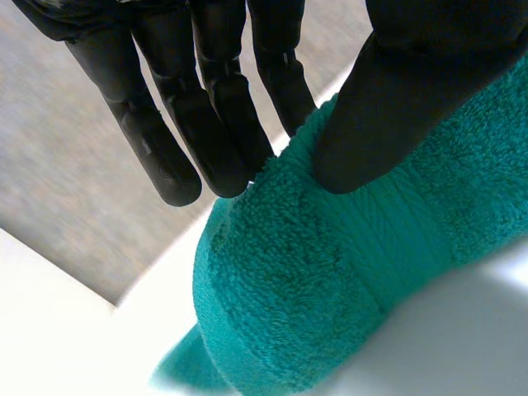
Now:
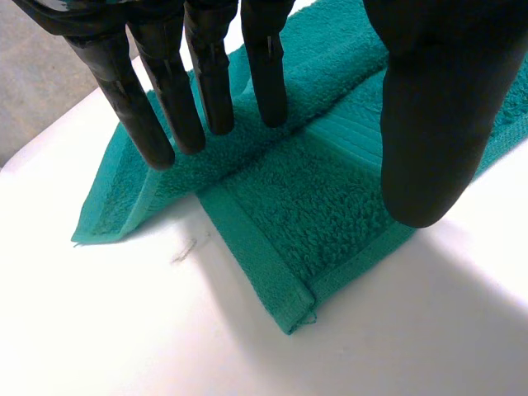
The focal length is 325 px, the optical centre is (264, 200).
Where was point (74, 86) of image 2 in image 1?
[178, 220]
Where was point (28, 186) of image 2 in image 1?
[132, 349]
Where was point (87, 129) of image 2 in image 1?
[187, 279]
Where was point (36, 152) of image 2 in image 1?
[143, 296]
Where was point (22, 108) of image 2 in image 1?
[134, 248]
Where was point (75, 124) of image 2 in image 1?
[177, 265]
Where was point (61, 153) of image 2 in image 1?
[163, 309]
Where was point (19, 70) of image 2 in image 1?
[132, 215]
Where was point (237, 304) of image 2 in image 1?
out of view
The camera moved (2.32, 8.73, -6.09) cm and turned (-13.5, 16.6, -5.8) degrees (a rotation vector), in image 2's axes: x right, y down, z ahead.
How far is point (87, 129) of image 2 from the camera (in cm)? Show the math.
In image 1: (187, 279)
Lens distortion: small
With the camera's turn undone = (187, 279) rotated by (13.5, -16.6, 5.8) degrees = (76, 191)
Shift in y = 191 - 129 = 62 px
Pixels from centre = 191 - 200 = -9 px
Depth = (focal length * move down - pixels from centre * move ahead) / shift = (325 * 8.73 - (-9) * (-6.09)) / 62 = (2837.25 - 54.81) / 62 = 2782.44 / 62 = 44.9 cm
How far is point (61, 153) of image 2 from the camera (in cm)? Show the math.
In image 1: (163, 309)
Lens distortion: small
With the camera's turn undone = (163, 309) rotated by (13.5, -16.6, 5.8) degrees = (46, 221)
Shift in y = 221 - 153 = 68 px
Pixels from centre = 221 - 200 = 21 px
Depth = (focal length * move down - pixels from centre * move ahead) / shift = (325 * 8.73 - 21 * (-6.09)) / 68 = (2837.25 - (-127.89)) / 68 = 2965.14 / 68 = 43.6 cm
